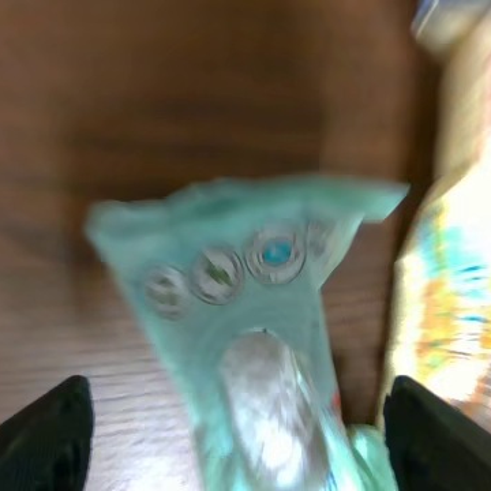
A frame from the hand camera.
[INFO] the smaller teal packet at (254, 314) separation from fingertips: 2.3 centimeters
